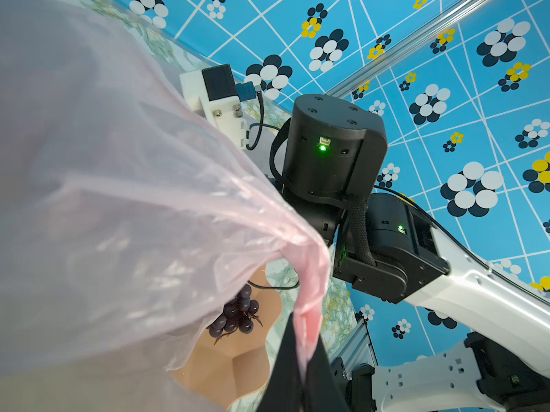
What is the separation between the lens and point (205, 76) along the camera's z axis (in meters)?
0.201

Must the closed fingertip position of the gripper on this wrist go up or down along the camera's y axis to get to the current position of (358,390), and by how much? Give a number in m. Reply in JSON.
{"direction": "down", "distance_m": 0.276}

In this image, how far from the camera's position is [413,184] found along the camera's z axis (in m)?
0.670

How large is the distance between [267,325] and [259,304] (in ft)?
0.108

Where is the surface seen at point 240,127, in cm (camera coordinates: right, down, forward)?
(-3.0, -6.8, 21.2)

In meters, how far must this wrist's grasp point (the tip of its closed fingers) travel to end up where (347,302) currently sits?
0.703

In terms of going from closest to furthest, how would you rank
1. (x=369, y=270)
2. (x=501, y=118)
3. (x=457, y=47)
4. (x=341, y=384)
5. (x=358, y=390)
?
(x=369, y=270), (x=358, y=390), (x=341, y=384), (x=501, y=118), (x=457, y=47)

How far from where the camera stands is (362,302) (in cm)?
76.5

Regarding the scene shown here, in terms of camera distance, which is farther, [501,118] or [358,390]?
[501,118]

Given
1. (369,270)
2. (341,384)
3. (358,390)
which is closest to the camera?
(369,270)

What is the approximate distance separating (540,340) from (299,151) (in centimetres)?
27.3

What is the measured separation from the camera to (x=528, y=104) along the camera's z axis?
50.0 centimetres

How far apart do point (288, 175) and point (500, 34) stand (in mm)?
807

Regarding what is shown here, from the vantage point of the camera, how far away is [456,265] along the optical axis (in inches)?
7.20

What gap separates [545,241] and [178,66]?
36.08 inches

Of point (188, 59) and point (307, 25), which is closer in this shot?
point (188, 59)

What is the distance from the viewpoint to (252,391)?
1.051 ft

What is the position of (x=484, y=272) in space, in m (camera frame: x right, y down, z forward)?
(0.188, 0.056, 0.190)

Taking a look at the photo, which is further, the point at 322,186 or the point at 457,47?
the point at 457,47

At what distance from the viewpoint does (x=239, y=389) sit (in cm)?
32.3

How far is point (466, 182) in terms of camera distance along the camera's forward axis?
1.923ft

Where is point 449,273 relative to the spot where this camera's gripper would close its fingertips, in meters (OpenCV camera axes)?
(0.134, 0.008, 0.082)

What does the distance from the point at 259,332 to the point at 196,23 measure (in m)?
0.592

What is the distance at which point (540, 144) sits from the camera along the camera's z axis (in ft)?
1.608

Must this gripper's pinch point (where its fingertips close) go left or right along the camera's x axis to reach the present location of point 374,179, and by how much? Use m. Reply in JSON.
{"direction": "right", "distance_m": 0.060}

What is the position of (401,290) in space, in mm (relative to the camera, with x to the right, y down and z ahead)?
(105, 65, 184)

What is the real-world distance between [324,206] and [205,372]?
0.279m
